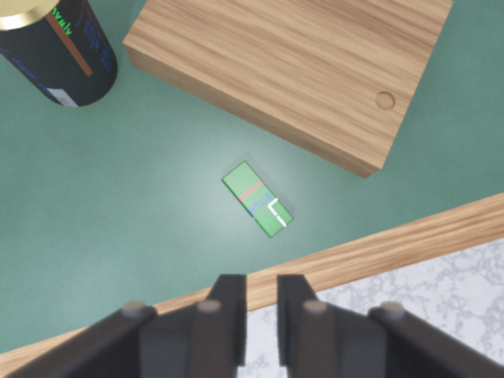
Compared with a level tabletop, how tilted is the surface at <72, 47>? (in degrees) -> 90
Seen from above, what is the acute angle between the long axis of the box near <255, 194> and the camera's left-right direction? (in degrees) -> 50
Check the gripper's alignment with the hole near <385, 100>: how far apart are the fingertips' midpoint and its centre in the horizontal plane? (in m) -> 0.174
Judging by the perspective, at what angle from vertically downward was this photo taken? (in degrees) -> 11
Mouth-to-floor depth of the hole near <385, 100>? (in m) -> 0.004
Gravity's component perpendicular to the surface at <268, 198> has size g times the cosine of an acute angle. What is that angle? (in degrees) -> 0
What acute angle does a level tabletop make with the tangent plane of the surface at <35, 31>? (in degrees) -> 90
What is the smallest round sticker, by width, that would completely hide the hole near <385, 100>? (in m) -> 0.016
